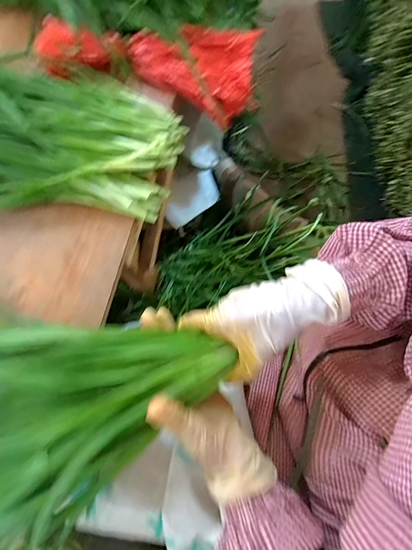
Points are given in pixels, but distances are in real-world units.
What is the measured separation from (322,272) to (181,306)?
372 mm

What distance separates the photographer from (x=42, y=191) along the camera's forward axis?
0.352 metres

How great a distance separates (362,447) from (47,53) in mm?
667

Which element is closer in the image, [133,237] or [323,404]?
[323,404]

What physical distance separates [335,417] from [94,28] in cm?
62.6

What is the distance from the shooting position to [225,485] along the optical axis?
9.50 inches

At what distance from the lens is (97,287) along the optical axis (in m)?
0.332

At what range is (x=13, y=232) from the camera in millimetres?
354

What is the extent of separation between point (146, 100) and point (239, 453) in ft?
1.486

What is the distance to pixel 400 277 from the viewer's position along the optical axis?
245 mm

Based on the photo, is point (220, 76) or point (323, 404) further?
point (220, 76)

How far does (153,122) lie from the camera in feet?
1.232

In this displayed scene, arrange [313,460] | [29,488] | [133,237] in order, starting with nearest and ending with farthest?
[29,488] < [313,460] < [133,237]

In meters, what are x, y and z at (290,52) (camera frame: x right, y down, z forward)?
(0.359, -0.943, 1.157)

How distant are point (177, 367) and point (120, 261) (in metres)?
0.171

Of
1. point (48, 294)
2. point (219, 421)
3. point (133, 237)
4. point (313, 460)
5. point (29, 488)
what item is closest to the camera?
point (29, 488)

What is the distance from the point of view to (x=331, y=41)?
1.028 metres

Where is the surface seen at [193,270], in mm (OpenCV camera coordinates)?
(-30, -10, 644)

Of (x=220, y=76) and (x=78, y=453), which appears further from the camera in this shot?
(x=220, y=76)

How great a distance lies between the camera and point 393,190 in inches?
30.00

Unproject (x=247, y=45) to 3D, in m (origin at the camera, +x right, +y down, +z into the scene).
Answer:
(0.059, -0.324, 0.386)

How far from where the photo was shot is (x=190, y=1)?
0.386 meters

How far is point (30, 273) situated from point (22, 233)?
56 millimetres
